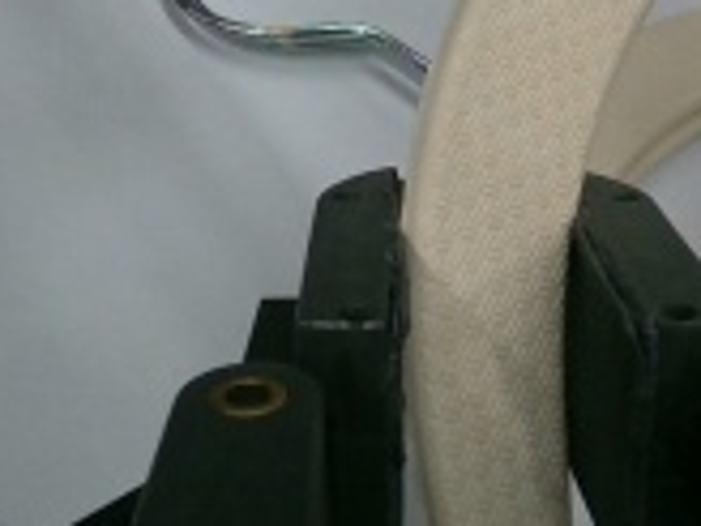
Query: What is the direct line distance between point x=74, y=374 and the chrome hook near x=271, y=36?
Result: roughly 0.068 m
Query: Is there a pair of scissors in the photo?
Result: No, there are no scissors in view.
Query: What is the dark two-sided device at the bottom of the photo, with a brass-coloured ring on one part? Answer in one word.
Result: Gripper
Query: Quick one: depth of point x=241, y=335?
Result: 0.145 m.
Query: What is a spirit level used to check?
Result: whether a surface is level
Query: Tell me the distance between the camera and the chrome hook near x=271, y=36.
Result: That's 0.167 m.
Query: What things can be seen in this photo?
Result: black gripper jaws, cream textured band, bent shiny metal rod, pale surface
